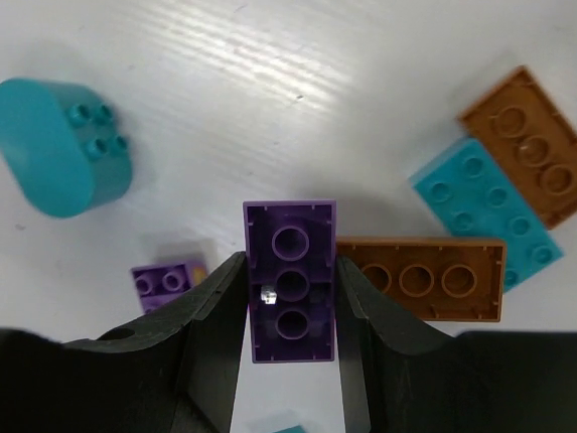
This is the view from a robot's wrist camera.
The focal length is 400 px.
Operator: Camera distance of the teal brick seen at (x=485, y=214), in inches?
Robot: I'd estimate 6.3 inches.
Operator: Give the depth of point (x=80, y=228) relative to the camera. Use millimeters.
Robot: About 219 millimeters.
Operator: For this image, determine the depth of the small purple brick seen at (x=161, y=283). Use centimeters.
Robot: 19.9 centimeters from the camera.
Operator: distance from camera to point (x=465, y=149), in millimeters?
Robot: Estimated at 155 millimeters.
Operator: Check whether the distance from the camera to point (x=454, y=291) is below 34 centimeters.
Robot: Yes
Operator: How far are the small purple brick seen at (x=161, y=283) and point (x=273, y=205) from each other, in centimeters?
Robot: Somewhere around 9.2 centimeters.
